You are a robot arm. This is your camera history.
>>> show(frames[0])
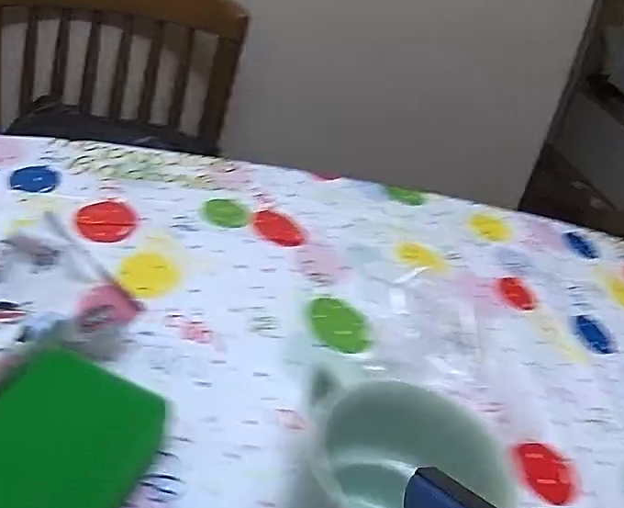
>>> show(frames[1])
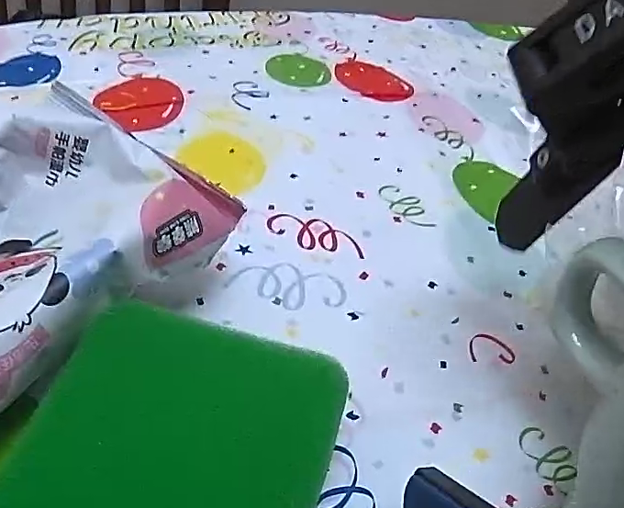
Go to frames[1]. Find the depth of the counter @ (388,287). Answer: approximately 244 mm
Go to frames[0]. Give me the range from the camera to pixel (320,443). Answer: approximately 246 mm
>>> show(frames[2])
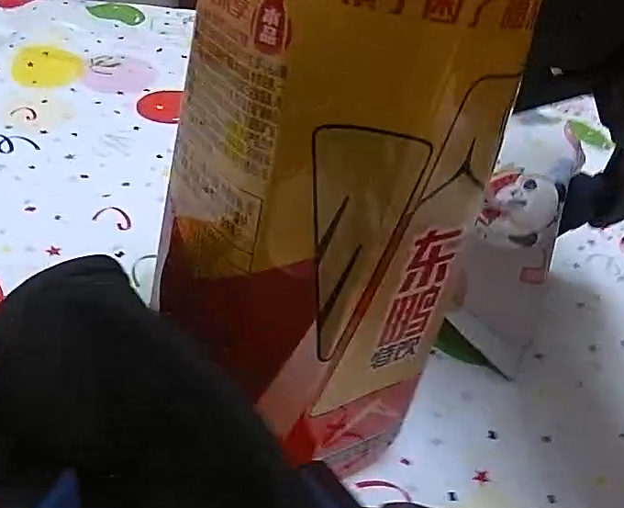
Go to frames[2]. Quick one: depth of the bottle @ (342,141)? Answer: approximately 115 mm
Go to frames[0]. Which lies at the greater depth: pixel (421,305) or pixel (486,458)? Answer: pixel (421,305)
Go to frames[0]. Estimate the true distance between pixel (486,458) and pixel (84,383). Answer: approximately 180 mm
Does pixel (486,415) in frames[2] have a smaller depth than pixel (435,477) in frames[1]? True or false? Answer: false
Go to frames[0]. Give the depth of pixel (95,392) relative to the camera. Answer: approximately 292 mm
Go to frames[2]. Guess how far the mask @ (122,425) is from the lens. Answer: approximately 124 mm
